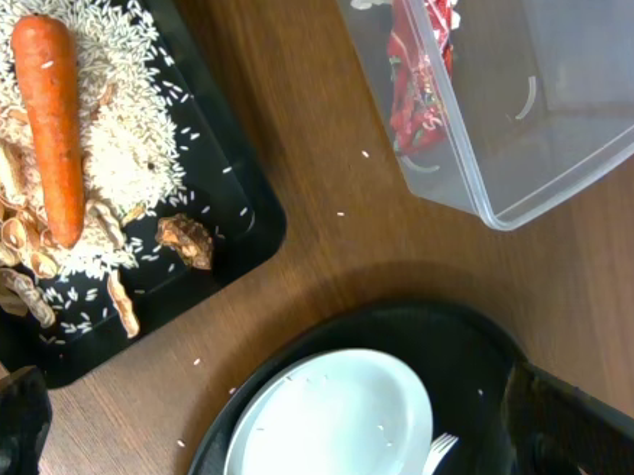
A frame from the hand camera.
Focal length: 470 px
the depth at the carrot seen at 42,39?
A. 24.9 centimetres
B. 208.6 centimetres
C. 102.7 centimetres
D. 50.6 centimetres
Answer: A
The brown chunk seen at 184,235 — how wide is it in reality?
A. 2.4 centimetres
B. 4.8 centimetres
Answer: A
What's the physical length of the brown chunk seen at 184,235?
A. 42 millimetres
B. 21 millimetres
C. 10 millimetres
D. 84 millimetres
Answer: A
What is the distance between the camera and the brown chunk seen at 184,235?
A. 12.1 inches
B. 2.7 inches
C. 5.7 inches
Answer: A
